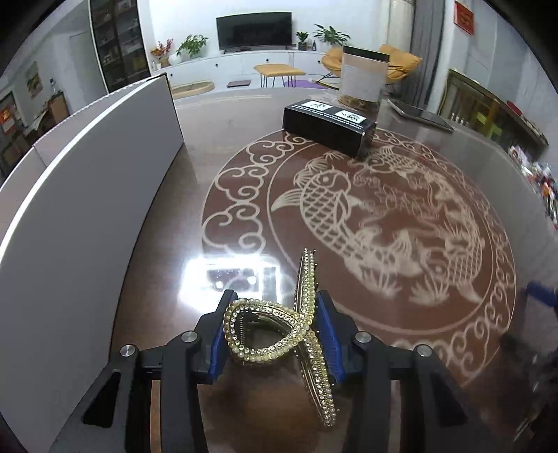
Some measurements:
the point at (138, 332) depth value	4.6 inches
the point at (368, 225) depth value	6.4 inches
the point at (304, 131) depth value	9.2 inches
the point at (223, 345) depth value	3.2 inches
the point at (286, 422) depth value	3.5 inches
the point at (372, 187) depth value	7.5 inches
